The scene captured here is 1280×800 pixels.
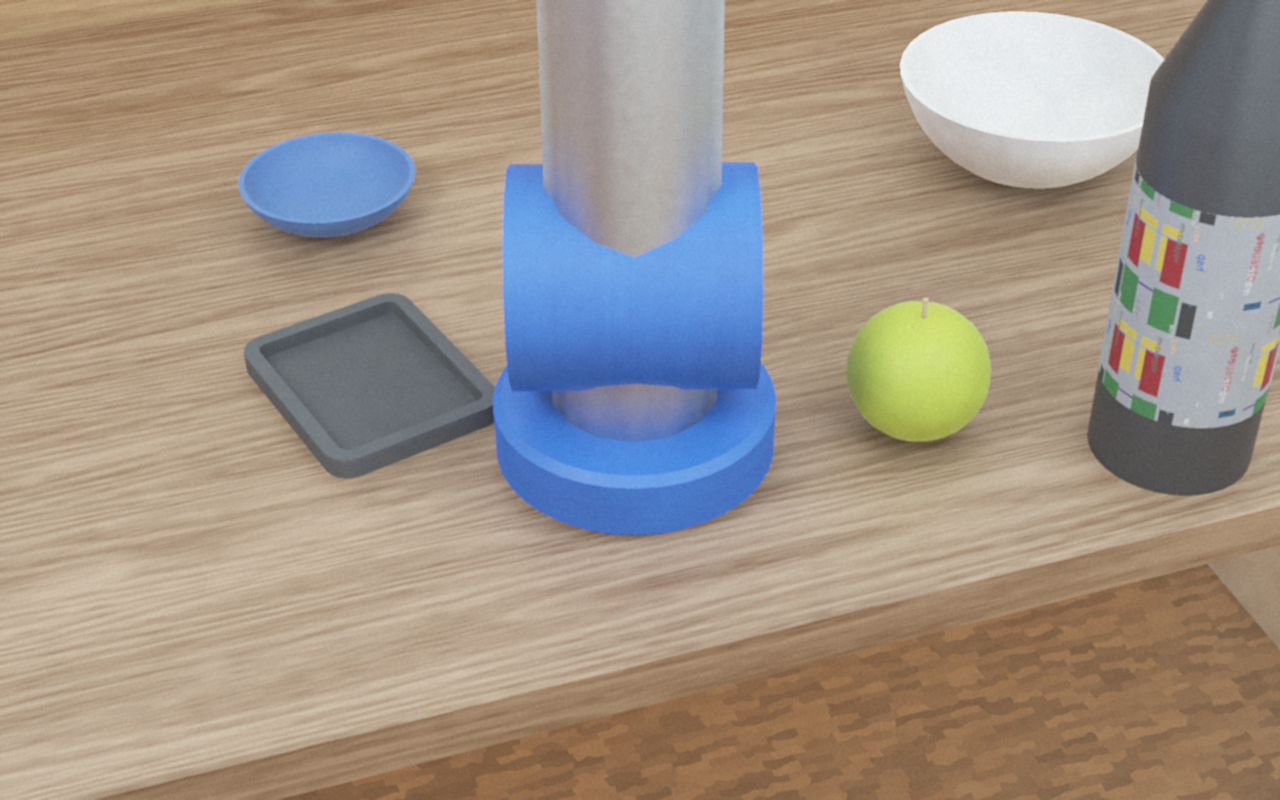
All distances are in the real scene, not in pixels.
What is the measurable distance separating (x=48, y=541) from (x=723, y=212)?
336 mm

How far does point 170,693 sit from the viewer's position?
76.7 cm

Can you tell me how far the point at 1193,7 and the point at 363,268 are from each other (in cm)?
60.4

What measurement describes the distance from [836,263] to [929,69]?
16.9 centimetres

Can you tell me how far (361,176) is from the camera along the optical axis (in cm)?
107.6

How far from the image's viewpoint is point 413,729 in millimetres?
760

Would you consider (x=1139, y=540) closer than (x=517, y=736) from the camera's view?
No

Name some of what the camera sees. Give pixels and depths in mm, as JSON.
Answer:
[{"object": "bowl", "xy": [1030, 95], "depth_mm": 1132}]

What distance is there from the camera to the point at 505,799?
67.86 inches

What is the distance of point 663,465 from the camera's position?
0.82m

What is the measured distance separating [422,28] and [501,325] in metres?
0.35

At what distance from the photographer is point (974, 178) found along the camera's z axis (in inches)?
42.61

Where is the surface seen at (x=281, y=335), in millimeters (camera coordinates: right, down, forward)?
(-181, -33, 945)

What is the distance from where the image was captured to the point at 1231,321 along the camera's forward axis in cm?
80.0

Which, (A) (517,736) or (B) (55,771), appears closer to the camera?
(B) (55,771)

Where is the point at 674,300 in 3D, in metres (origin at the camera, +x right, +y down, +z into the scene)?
(0.014, -0.041, 0.782)

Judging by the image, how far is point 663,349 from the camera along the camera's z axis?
0.79 meters

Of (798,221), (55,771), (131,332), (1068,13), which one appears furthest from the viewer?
(1068,13)
